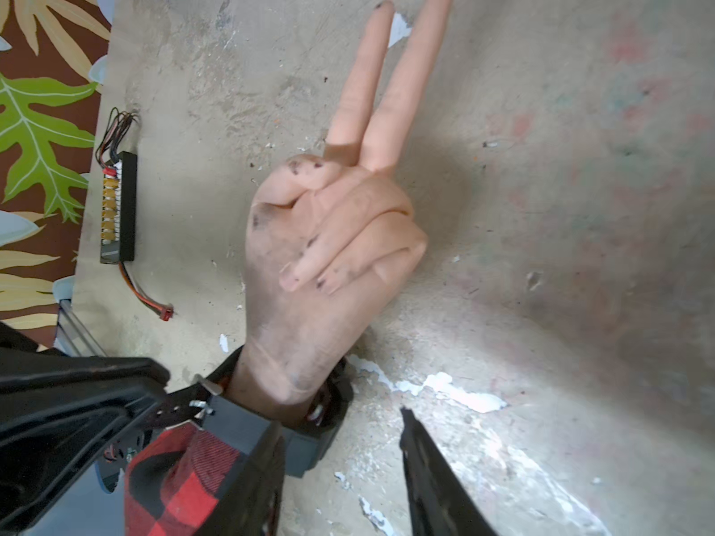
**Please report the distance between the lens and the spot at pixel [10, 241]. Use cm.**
47.5

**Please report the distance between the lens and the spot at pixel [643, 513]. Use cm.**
13.2

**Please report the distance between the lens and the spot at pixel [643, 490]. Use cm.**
13.2

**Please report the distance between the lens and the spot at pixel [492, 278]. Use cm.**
16.5

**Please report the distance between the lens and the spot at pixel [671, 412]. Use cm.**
12.9

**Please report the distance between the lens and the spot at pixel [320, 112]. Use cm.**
23.2

